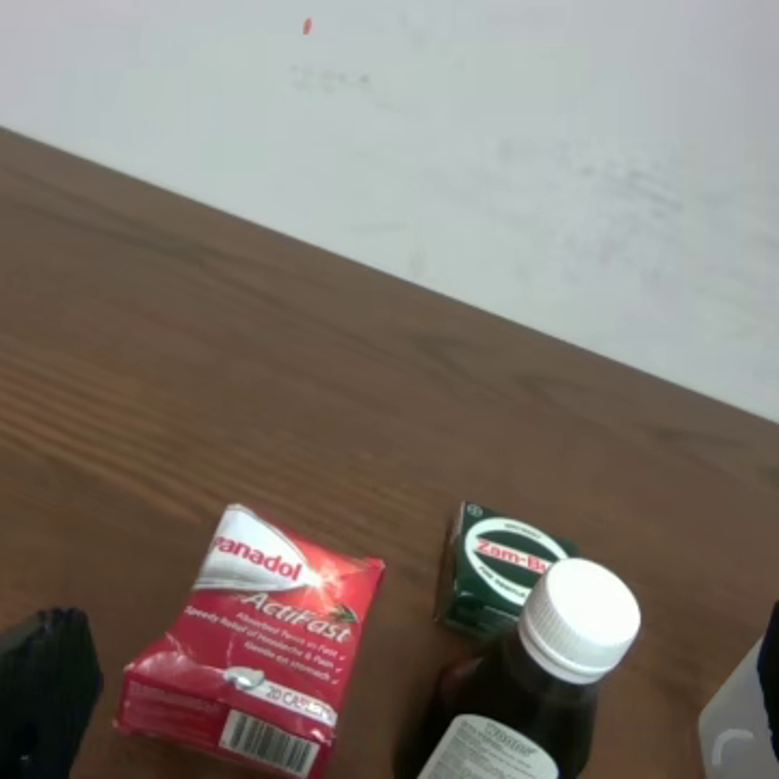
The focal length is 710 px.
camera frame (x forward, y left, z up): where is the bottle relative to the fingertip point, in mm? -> 112, -29, -66
